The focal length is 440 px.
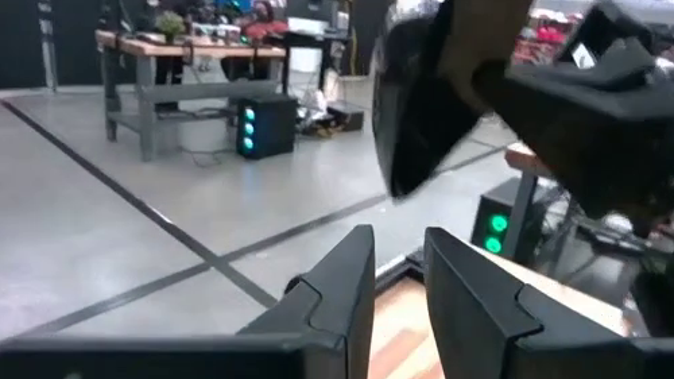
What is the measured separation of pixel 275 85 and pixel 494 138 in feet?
8.701

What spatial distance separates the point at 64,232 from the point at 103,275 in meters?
0.468

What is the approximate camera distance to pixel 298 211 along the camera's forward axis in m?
2.824

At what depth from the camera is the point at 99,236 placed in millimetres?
2296

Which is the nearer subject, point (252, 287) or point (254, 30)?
point (252, 287)

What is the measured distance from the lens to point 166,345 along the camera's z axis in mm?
36

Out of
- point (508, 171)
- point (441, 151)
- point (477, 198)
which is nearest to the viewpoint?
point (441, 151)

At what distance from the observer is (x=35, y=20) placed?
4231 mm

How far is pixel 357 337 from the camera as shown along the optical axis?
0.217ft

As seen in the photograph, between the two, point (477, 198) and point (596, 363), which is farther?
point (477, 198)

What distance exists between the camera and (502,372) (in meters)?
0.062

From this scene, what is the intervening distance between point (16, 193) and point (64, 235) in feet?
2.049

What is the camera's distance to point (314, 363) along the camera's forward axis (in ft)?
0.119

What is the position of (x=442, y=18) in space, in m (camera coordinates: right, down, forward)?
(0.033, -0.053, 0.131)

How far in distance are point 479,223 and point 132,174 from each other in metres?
2.295

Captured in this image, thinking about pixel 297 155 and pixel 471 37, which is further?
pixel 297 155

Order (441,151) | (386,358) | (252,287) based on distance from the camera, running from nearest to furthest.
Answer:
(441,151)
(386,358)
(252,287)

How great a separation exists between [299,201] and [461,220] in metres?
1.108

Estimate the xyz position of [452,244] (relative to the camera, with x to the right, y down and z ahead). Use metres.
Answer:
(0.025, 0.012, 0.093)

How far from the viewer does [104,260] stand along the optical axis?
6.915 ft

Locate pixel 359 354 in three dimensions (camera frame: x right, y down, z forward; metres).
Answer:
(0.004, 0.026, 0.069)

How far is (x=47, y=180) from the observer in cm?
281.3

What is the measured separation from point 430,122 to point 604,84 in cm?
8.3
